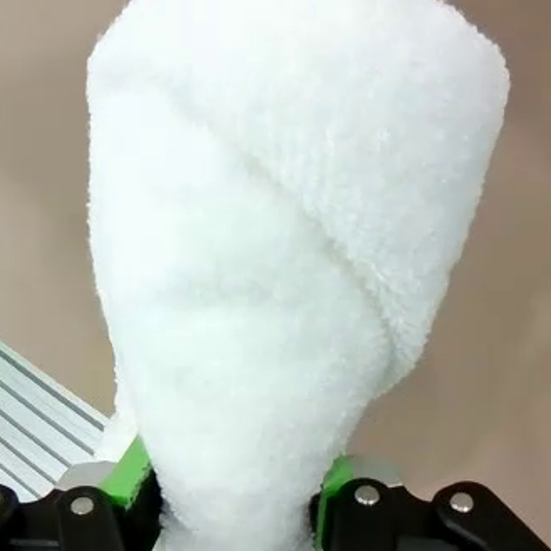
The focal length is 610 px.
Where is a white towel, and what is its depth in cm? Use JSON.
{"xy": [297, 111], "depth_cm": 8.1}
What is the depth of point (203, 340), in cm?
10.0
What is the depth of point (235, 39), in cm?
8.2
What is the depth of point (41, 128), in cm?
32.8
